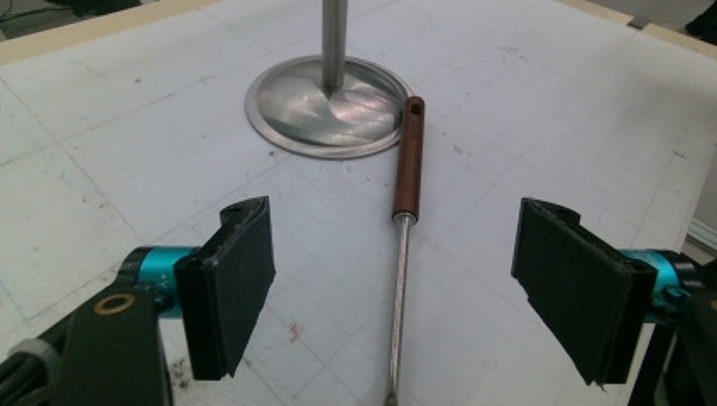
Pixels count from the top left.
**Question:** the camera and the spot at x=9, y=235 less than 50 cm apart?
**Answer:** Yes

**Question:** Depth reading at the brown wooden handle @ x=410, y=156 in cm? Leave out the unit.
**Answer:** 26.4

